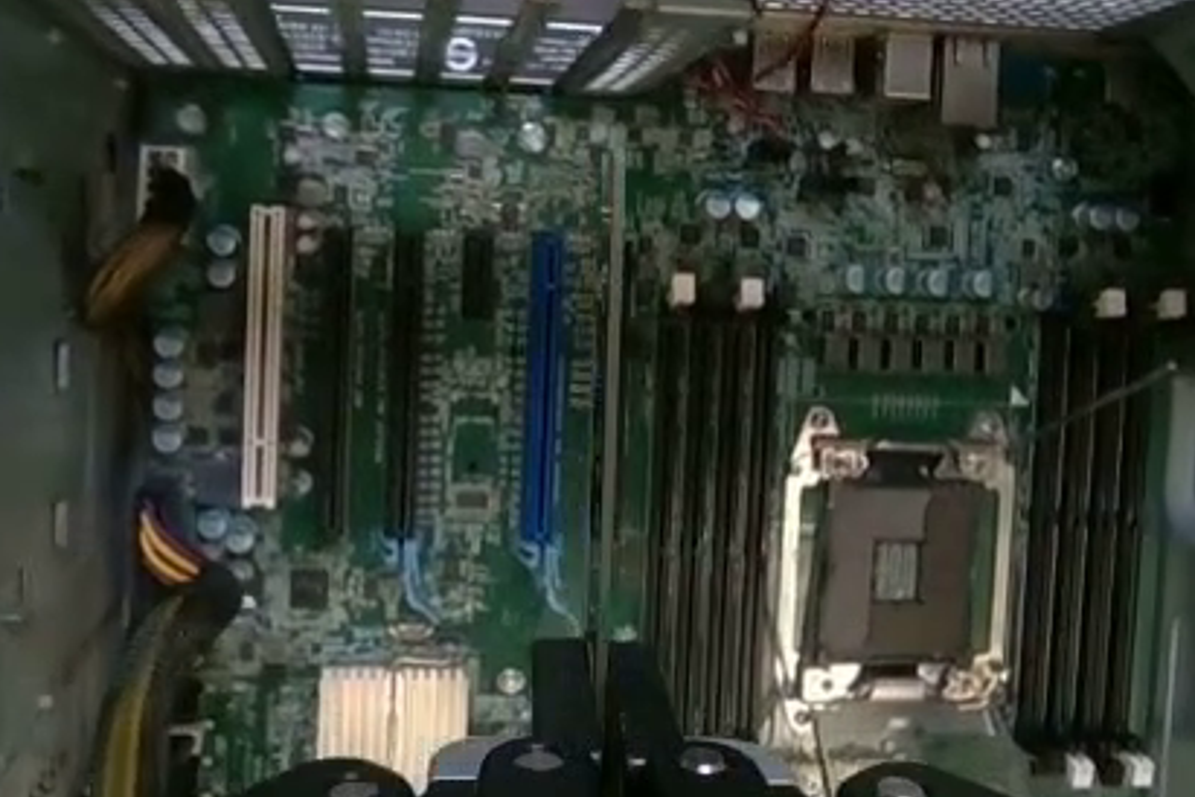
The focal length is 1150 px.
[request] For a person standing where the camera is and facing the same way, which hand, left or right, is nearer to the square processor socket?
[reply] right
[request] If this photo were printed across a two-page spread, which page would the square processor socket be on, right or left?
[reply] right
